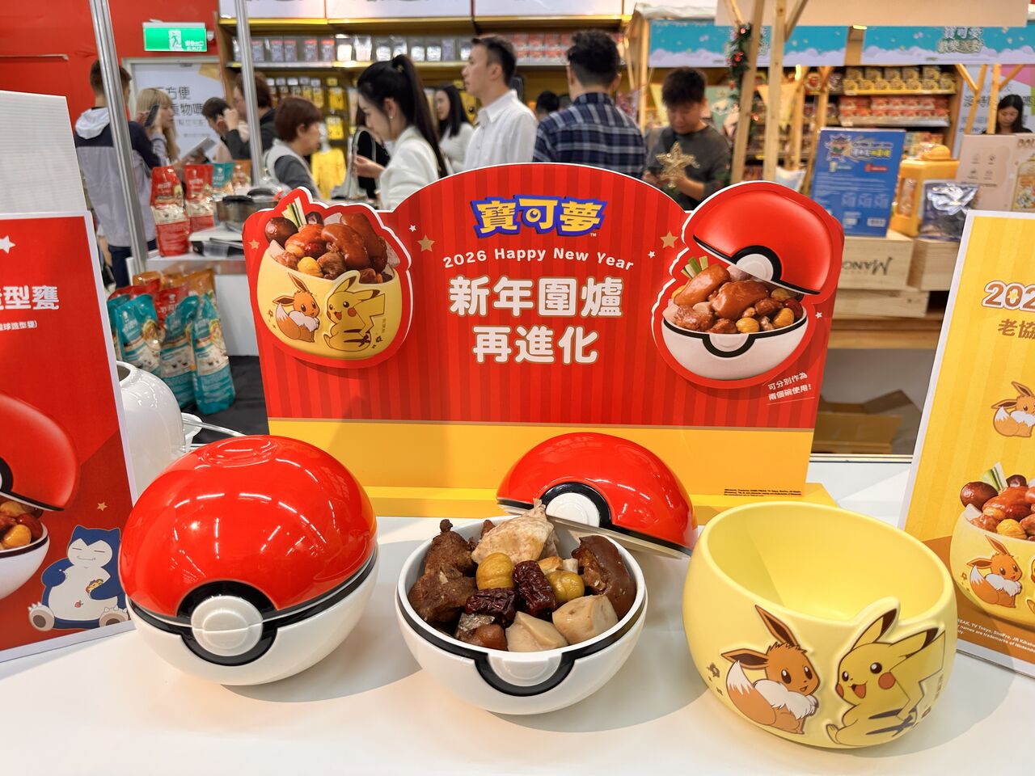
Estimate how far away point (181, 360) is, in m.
1.611
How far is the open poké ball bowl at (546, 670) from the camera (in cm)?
58.5
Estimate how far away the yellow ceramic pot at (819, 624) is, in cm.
61.8
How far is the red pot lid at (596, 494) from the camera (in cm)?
71.9
